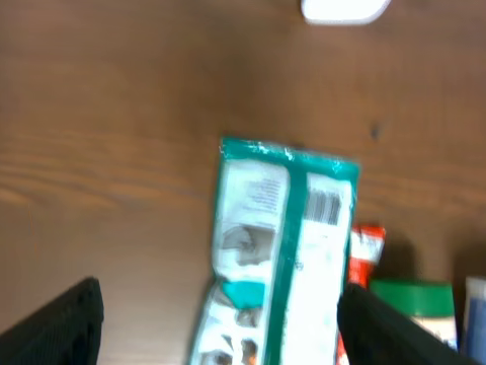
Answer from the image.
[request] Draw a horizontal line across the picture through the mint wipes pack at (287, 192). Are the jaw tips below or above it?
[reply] below
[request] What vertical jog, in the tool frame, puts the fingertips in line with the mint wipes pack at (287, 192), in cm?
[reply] 7.1 down
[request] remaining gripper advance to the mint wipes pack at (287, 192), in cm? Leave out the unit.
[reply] 20.2
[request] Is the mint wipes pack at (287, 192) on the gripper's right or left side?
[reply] right
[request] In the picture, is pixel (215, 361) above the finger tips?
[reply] no
